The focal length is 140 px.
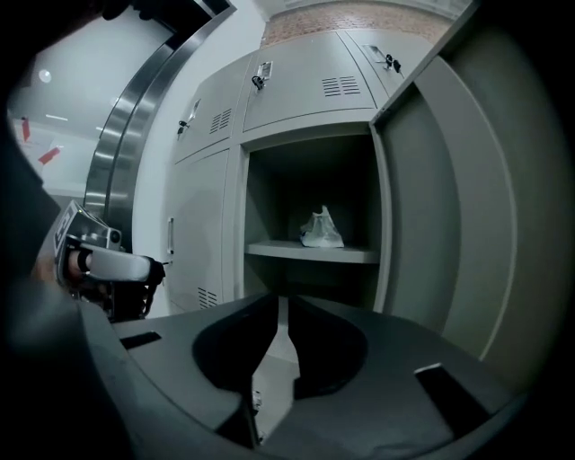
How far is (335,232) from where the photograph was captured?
0.27m

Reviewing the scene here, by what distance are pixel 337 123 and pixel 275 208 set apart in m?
0.34

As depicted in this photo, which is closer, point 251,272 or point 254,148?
point 254,148

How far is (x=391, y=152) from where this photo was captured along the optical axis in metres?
0.15

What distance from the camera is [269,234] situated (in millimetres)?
453

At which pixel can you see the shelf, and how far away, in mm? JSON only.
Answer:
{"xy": [310, 254], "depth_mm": 246}

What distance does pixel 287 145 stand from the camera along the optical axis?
26.0cm

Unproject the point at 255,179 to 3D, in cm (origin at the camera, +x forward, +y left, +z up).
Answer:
(34.2, 8.2, 13.0)

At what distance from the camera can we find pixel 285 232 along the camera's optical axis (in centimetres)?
58.7

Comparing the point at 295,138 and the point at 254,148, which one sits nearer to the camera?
the point at 295,138

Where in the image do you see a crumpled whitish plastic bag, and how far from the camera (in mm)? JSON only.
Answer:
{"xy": [322, 230], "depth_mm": 283}

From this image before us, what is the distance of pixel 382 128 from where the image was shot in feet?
0.49

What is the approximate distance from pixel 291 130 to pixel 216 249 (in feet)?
0.88

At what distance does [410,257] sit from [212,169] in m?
0.39

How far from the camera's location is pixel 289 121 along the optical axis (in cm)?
21.0

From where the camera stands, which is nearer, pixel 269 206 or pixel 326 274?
pixel 269 206

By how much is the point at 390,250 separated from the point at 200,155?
44.4 cm

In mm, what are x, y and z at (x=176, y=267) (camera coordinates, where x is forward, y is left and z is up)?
(320, 317, -112)

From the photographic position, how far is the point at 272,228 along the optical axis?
18.42 inches
